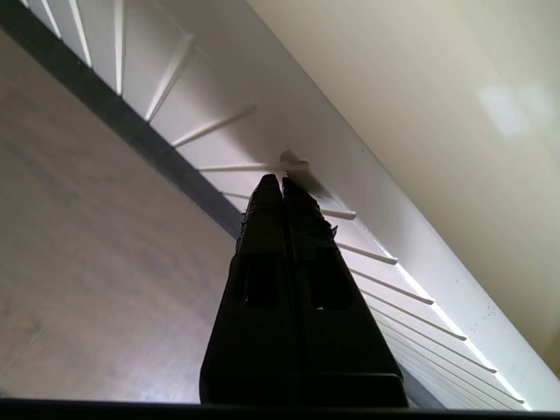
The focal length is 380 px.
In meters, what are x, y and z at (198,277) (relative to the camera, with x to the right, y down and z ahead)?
(-0.112, 0.092, 0.503)

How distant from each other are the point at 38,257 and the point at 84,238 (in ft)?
0.185

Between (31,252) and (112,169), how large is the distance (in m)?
0.137

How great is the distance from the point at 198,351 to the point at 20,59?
0.427m

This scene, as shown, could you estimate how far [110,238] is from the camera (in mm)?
455

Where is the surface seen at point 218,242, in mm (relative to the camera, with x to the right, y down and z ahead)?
(-86, 45, 512)

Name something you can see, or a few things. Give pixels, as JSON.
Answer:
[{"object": "dark bar handle", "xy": [133, 125]}]

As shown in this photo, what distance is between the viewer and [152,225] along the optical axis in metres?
0.474

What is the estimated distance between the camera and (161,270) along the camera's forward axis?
483 mm

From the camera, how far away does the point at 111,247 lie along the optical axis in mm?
456

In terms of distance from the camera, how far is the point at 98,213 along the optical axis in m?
0.447

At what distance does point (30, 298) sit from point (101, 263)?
9.1cm

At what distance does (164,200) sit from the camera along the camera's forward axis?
47.7cm

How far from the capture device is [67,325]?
444mm

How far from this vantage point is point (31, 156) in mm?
412
